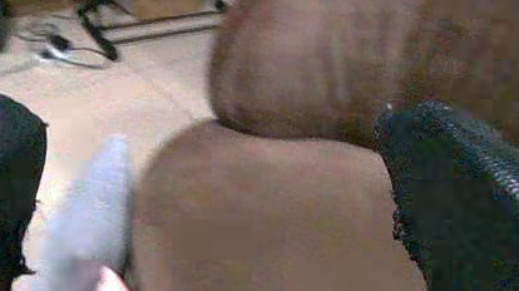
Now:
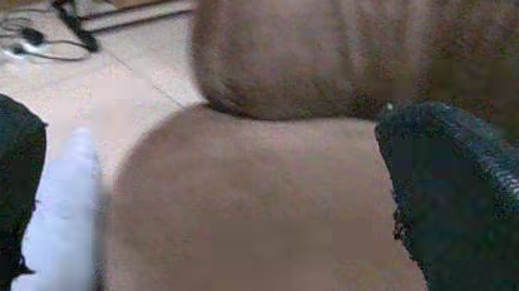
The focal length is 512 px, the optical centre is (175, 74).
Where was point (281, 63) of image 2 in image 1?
[280, 92]
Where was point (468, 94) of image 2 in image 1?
hidden
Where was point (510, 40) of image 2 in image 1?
[461, 89]
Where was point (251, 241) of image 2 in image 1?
[245, 230]
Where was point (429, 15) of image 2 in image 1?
[401, 63]
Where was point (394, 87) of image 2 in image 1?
[370, 118]
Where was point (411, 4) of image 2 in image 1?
[387, 53]
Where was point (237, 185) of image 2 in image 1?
[238, 187]
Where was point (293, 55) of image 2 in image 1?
[290, 87]
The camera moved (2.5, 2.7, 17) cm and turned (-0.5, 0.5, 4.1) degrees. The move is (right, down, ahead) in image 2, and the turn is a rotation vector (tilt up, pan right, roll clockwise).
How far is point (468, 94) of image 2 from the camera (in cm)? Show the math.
Same point in image 1: hidden, so can't triangulate
Depth: about 66.0 cm
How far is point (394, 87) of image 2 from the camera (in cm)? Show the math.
Same point in image 1: (370, 118)
Lens distortion: small
With the camera's turn undone = (370, 118) rotated by (0.5, -0.5, -4.1) degrees = (367, 100)
Disparity in x = 367 - 394 = -27 px
Pixels from centre = 367 - 175 = 192 px
Depth = (focal length * move right - pixels from centre * move ahead) / disparity = (512 * 2.5 - 192 * 17) / (-27) = (1280 - 3264) / (-27) = -1984 / (-27) = 73.5 cm
